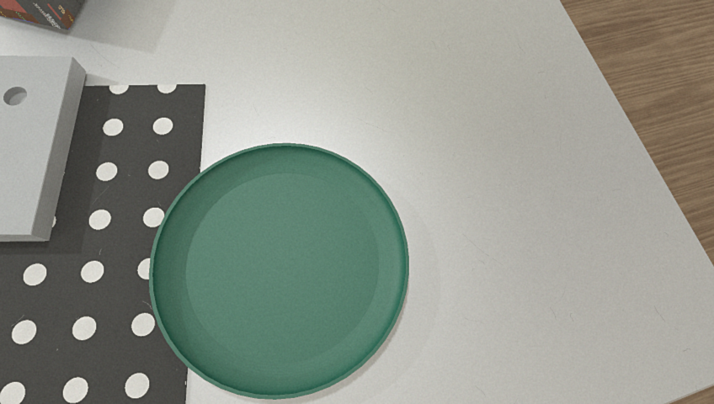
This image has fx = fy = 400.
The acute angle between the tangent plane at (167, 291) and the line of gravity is 59 deg.
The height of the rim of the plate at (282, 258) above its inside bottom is 14 mm.
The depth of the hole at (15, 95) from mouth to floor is 7 mm.
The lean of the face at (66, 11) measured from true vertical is 0 deg.
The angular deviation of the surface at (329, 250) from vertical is 90 deg.
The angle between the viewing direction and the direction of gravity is 19 deg.
